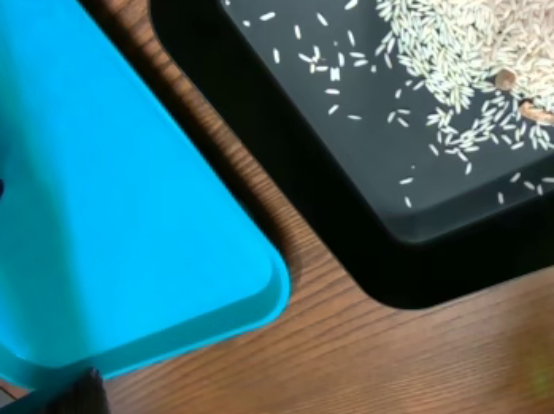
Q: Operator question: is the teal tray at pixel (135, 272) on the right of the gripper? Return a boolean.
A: false
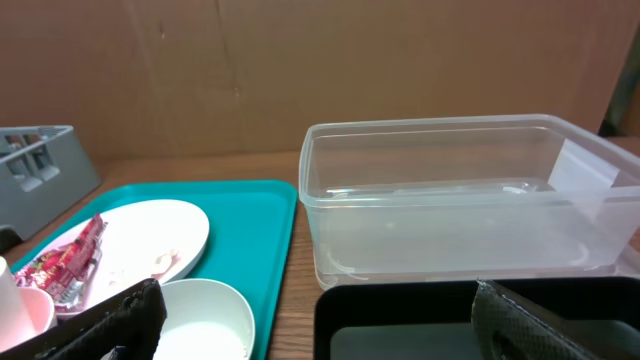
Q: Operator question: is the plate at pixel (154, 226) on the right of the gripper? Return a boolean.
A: false
